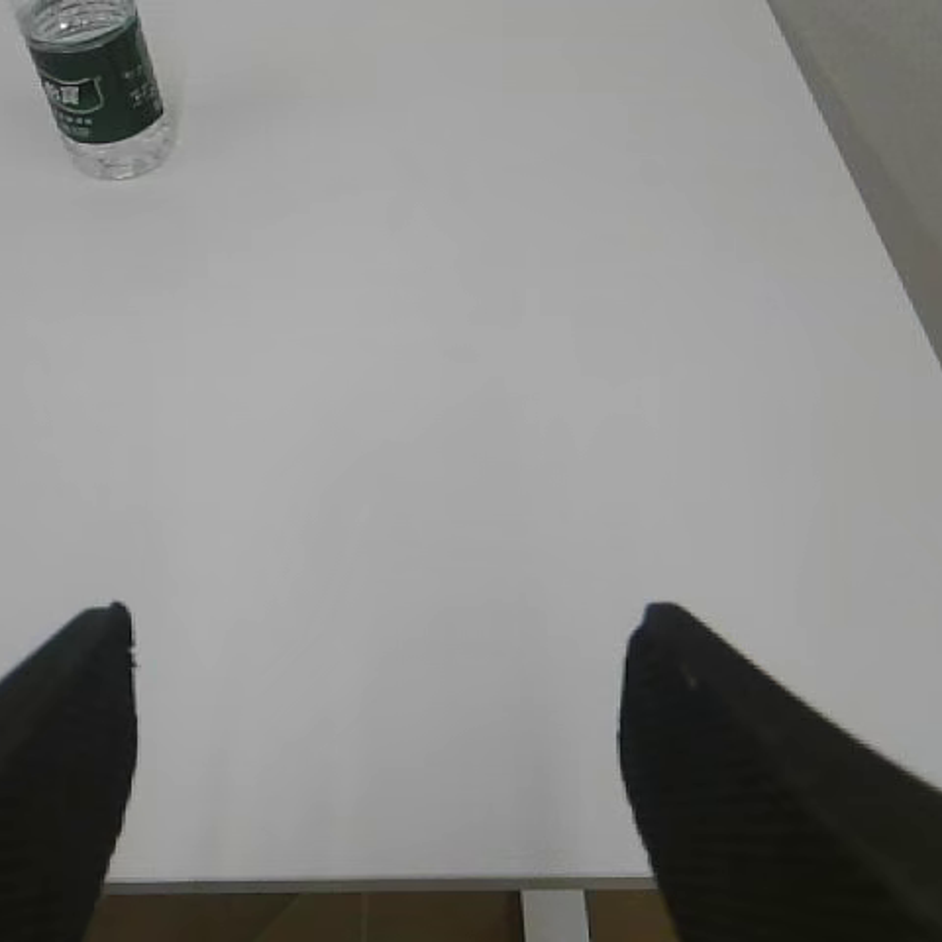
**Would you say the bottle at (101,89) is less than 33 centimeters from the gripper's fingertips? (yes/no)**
no

